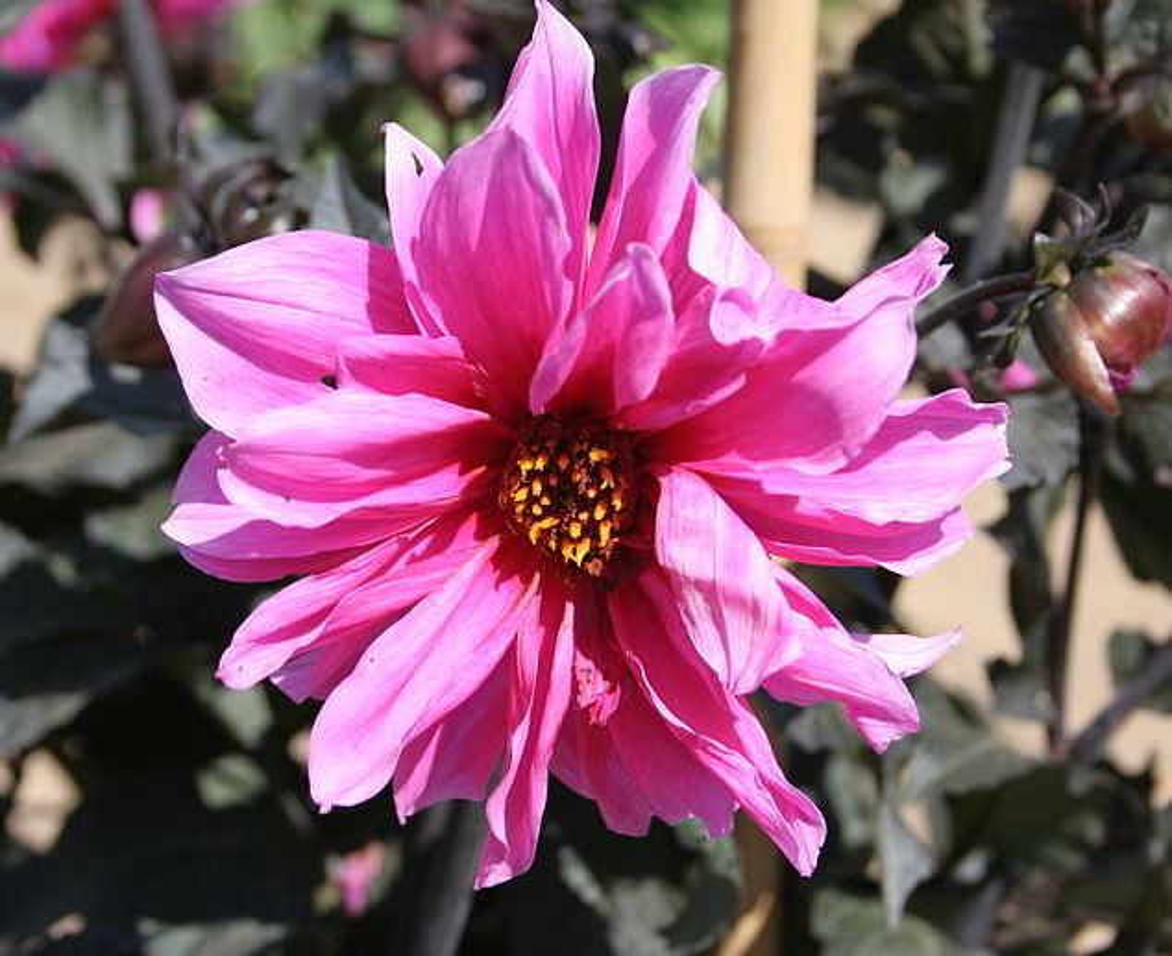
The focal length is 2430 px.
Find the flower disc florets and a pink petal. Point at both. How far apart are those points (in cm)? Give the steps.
Flower disc florets: at (570, 490), depth ≈ 31.5 cm
Pink petal: at (531, 733), depth ≈ 31.1 cm
Difference in the image plane ≈ 3.1 cm
Depth difference = 31.5 − 31.1 = 0.4 cm
Total distance = √(difference in the image plane² + depth difference²) = √(3.1² + 0.4²) = 3.1 cm
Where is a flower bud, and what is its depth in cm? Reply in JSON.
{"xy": [1104, 326], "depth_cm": 33.2}
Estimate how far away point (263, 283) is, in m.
0.300
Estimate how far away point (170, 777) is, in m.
0.476
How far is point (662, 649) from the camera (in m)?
0.313
